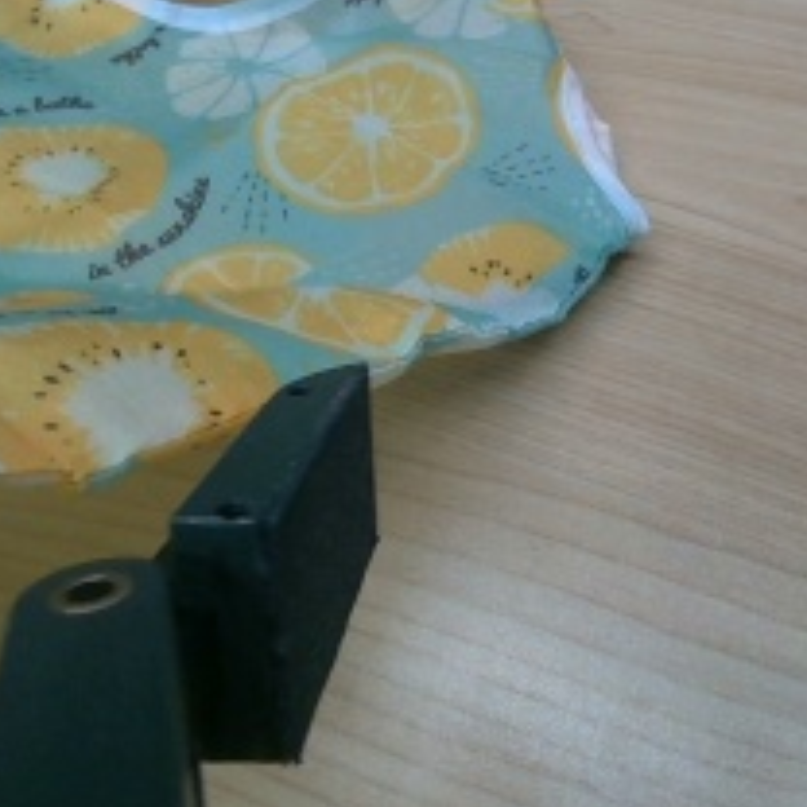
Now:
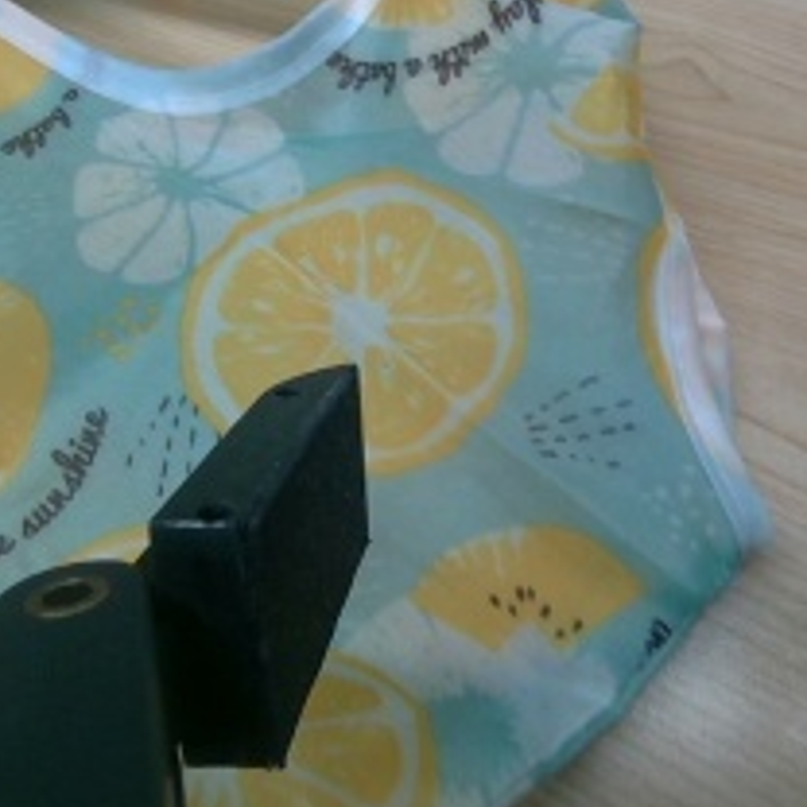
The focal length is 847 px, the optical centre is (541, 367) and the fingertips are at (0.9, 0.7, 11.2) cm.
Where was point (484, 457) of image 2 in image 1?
[459, 191]
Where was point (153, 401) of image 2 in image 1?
[238, 174]
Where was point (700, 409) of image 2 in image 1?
[595, 162]
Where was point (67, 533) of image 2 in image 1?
[186, 247]
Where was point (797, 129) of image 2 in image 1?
[661, 44]
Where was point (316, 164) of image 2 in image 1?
[333, 50]
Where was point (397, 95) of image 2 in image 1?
[384, 4]
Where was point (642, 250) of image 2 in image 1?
[549, 72]
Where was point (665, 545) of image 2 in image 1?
[580, 227]
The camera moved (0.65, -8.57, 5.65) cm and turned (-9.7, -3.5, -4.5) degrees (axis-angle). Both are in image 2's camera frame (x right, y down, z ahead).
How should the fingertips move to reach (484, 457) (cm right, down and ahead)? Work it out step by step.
In image 1: (459, 191)
Lens distortion: small
Without the rotation = (459, 191) rotated by (9.7, 3.5, 4.5) degrees = (529, 31)
Disparity in y = 31 - 457 = -426 px
Pixels from centre = 31 - 367 = -336 px
Depth = (focal length * move down - pixels from centre * move ahead) / disparity = (847 * (-8.57) - (-336) * 5.65) / (-426) = (-7258.79 - (-1898.4)) / (-426) = -5360.39 / (-426) = 12.6 cm
Right of the camera = (x - centre x) * depth / focal length = (484 - 541) * 12.6 / 847 = -0.8 cm
Down from the camera = (y - centre y) * depth / focal length = (457 - 367) * 12.6 / 847 = 1.3 cm
From the fingertips = (right, down, depth) - fingertips = (-0.8, 1.3, 12.6) - (0.9, 0.7, 11.2) = (-1.7, 0.6, 1.4) cm
Is that point where the fingertips would close? maybe
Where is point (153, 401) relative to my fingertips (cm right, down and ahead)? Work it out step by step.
In image 1: (238, 174)
Lens distortion: small
Without the rotation = (238, 174) rotated by (9.7, 3.5, 4.5) degrees = (302, -1)
Disparity in y = -1 - 401 = -402 px
Pixels from centre = -1 - 367 = -368 px
Depth = (focal length * move down - pixels from centre * move ahead) / disparity = (847 * (-8.57) - (-368) * 5.65) / (-402) = (-7258.79 - (-2079.2)) / (-402) = -5179.59 / (-402) = 12.9 cm
Right of the camera = (x - centre x) * depth / focal length = (153 - 541) * 12.9 / 847 = -5.9 cm
Down from the camera = (y - centre y) * depth / focal length = (401 - 367) * 12.9 / 847 = 0.5 cm
From the fingertips = (right, down, depth) - fingertips = (-5.9, 0.5, 12.9) - (0.9, 0.7, 11.2) = (-6.8, -0.2, 1.7) cm
Is that point where the fingertips would close? no
